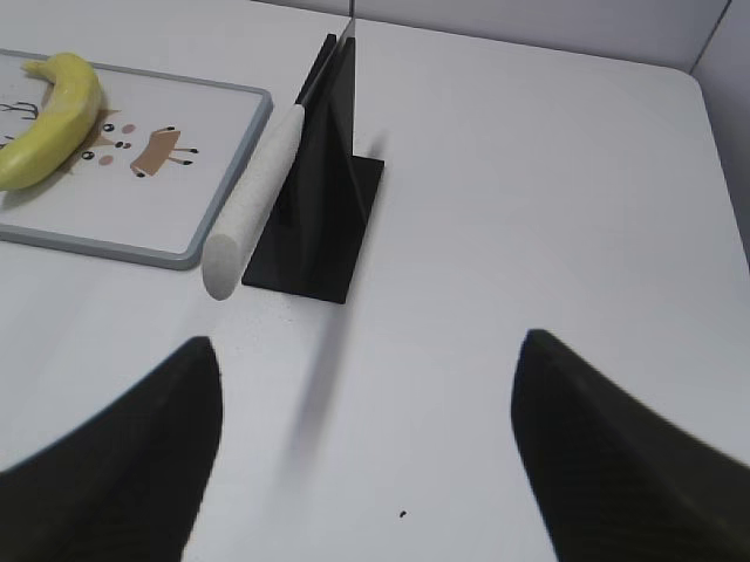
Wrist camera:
Question: Planning a pinch grasp on the handle @ (252, 205): how wide is it? No need to be exact. Tell me briefly.
Answer: About 0.02 m.

Question: Which one is deeper in the image, the black stand @ (311, 205) or the handle @ (252, 205)? Tell me briefly.
Answer: Looks like the black stand.

